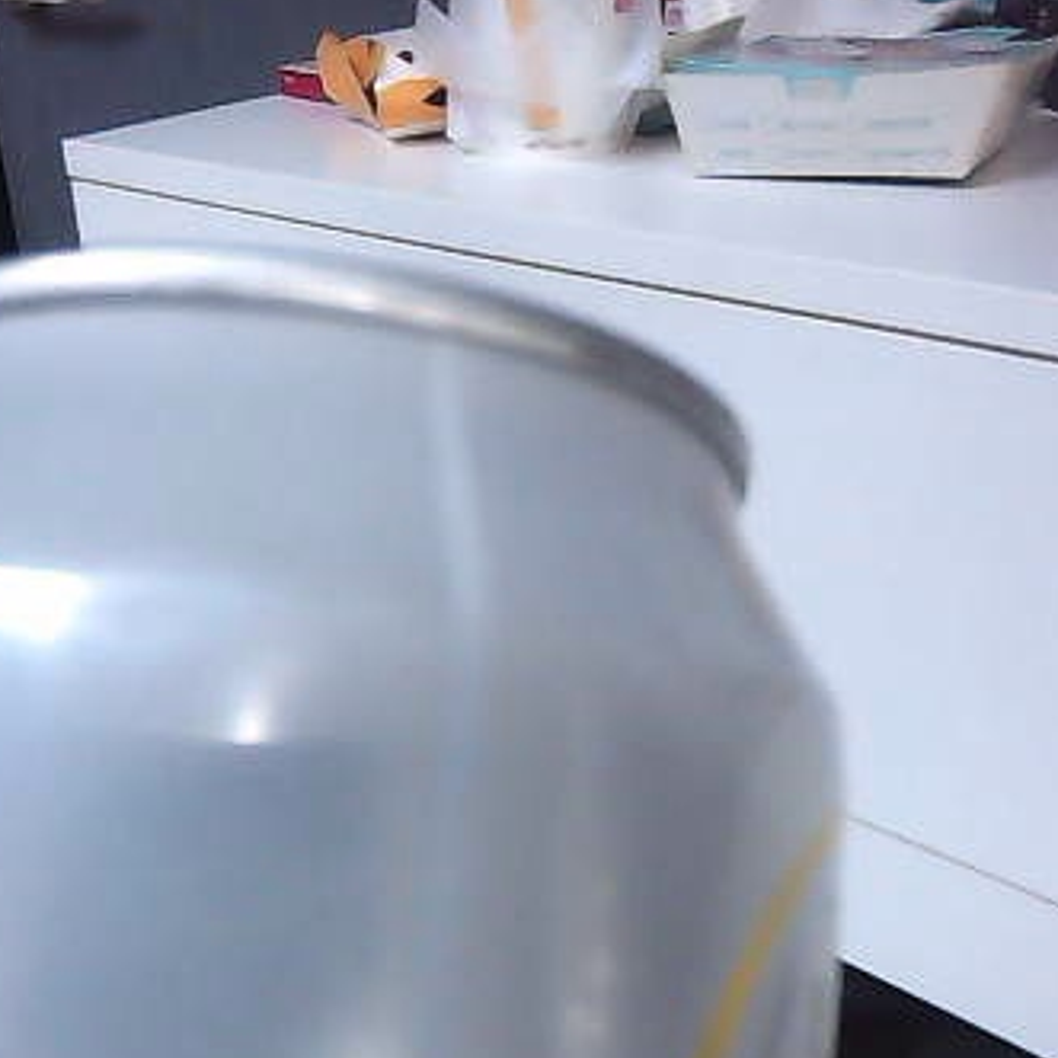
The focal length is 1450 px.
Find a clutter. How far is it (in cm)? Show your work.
Position in the image: (781, 103)
Opposite edges: (672, 103), (1024, 103)
Apparent size = 1024 - 672 = 352 px
Physical size ≈ 12.7 cm
Distance from the camera = focal length * physical size / apparent size = 1450 * 12.7 / 352 = 52.3 cm
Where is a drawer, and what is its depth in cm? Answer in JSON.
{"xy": [1030, 564], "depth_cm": 46.9}
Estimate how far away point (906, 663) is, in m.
0.520
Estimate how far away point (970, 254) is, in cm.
47.1
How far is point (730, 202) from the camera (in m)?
0.549
